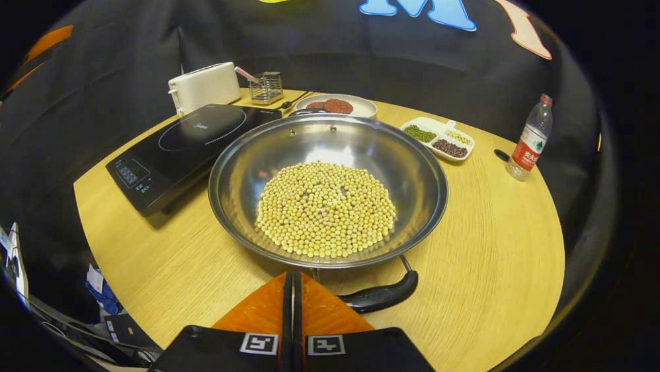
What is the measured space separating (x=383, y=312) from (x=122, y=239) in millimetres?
370

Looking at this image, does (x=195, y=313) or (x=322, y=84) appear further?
(x=322, y=84)

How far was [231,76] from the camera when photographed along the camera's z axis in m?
0.56

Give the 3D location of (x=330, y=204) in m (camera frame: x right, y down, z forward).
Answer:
(0.001, 0.027, 0.262)

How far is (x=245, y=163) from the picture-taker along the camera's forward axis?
0.868 feet

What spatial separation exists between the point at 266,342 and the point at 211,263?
0.18 metres

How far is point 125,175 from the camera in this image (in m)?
0.24

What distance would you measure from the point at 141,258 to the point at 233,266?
141 millimetres

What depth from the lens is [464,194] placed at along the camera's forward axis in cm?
30.6

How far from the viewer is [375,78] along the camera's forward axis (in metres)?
0.60

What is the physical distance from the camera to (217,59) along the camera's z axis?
0.69 m

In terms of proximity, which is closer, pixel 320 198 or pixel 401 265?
pixel 401 265

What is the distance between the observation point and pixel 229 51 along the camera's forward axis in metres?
0.65

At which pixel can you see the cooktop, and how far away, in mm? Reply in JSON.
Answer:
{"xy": [190, 142], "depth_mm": 316}

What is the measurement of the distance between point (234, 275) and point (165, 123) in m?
0.67

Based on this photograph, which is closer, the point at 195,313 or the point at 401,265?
the point at 195,313

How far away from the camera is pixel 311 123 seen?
31.8 cm

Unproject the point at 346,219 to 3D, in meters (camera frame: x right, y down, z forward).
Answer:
(0.021, 0.045, 0.247)
